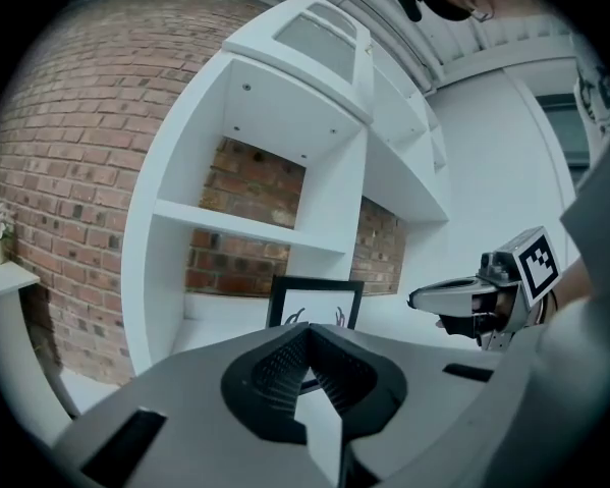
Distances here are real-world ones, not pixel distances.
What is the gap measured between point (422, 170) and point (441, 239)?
380 mm

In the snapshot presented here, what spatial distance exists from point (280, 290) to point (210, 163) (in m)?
0.349

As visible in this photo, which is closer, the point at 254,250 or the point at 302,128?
the point at 302,128

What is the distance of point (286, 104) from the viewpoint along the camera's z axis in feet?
0.750

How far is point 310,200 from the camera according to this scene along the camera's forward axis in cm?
38.2

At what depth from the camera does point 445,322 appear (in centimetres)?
13.5

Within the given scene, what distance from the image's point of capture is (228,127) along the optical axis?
296mm

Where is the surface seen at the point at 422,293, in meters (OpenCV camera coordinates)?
(0.138, 0.059, 0.151)

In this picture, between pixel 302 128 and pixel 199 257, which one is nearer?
pixel 302 128

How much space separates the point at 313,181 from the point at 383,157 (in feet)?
0.667

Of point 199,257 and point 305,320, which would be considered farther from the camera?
point 199,257

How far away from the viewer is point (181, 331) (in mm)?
258

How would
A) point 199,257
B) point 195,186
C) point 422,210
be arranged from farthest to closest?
1. point 422,210
2. point 199,257
3. point 195,186

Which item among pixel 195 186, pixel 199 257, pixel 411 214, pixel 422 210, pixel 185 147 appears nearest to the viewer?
pixel 185 147

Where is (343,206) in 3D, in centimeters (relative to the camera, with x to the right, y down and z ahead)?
(6.7, -6.6, 26.0)

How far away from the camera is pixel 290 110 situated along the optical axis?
0.243m

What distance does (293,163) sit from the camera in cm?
51.7

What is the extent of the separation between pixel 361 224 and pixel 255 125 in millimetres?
575

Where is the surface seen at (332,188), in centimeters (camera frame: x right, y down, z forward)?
(5.5, -11.2, 30.2)

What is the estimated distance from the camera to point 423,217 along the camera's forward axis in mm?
701

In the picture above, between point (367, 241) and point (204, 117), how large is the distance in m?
0.733

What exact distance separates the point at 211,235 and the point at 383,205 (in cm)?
72.4

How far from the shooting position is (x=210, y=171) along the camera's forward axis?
1.296ft
